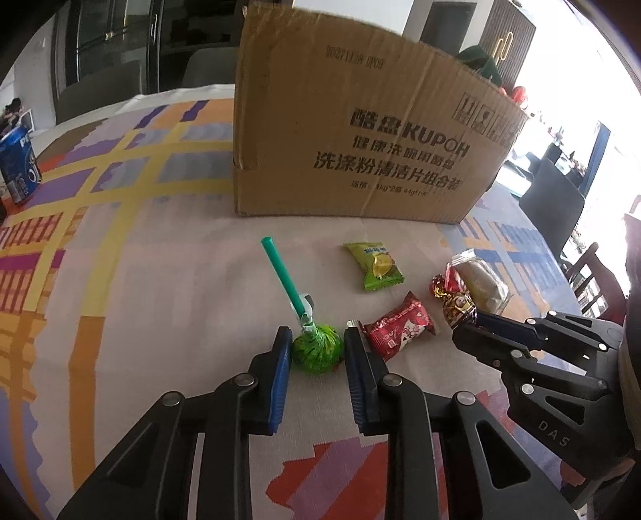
Between the point at (128, 187) and the point at (106, 245), the nearer to the camera turns out to be the point at (106, 245).
Comparing the point at (194, 326) and the point at (293, 254), the smaller distance from the camera belongs to the point at (194, 326).
As the crow flies, the point at (106, 245) to the point at (311, 327) is 7 inches.
Seen from the camera, the point at (437, 85) lies at a depth of 4 inches.
